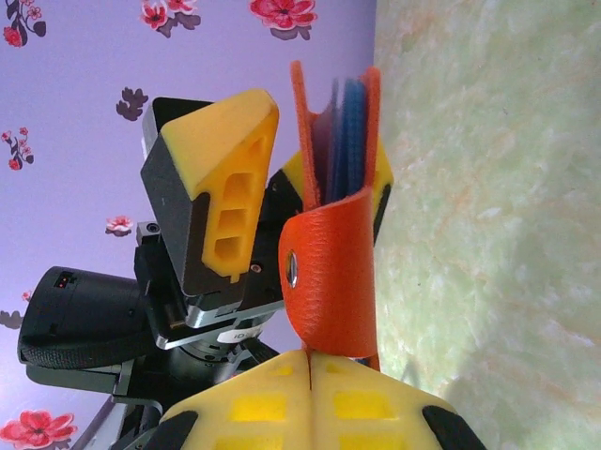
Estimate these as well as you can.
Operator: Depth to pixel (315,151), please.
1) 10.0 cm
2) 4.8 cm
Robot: 1)
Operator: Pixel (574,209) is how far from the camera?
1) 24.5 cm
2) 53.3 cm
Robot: 1)
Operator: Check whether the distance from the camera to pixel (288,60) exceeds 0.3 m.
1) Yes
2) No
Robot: 1)
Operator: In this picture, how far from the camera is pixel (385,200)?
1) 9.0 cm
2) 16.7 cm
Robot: 2)
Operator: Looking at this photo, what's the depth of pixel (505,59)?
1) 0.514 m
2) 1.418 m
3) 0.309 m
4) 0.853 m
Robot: 3)
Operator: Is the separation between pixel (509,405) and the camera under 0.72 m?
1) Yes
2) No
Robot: 1)
